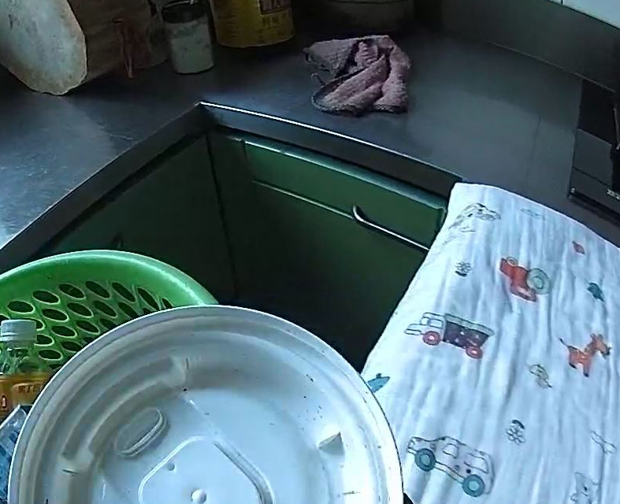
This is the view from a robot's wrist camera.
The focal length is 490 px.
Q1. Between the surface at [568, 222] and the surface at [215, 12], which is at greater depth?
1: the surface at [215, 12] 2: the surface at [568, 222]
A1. 1: the surface at [215, 12]

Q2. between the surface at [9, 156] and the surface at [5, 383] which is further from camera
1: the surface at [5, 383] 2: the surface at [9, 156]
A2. 2: the surface at [9, 156]

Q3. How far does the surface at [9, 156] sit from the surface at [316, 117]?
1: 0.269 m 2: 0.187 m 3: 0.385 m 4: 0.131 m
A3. 3: 0.385 m

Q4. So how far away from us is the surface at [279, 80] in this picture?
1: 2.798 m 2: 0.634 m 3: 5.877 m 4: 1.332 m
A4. 2: 0.634 m

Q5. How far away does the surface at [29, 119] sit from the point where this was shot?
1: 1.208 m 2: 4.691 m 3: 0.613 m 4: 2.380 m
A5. 3: 0.613 m

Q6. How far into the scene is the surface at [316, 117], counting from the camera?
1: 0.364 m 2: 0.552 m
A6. 2: 0.552 m

